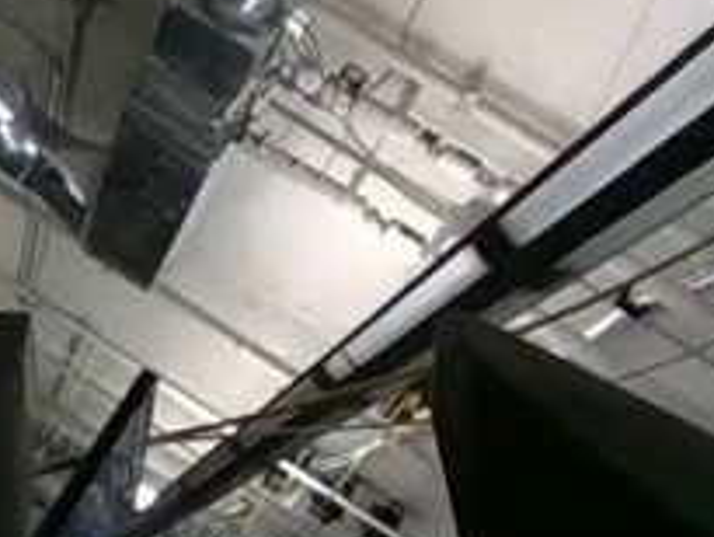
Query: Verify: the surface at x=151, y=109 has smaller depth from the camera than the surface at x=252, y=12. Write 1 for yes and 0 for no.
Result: 0
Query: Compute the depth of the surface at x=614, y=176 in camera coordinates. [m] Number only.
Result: 1.97
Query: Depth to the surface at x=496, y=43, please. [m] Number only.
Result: 2.93
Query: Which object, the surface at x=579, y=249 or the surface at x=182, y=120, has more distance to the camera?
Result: surface at x=182, y=120
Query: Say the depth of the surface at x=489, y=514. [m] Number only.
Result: 0.10
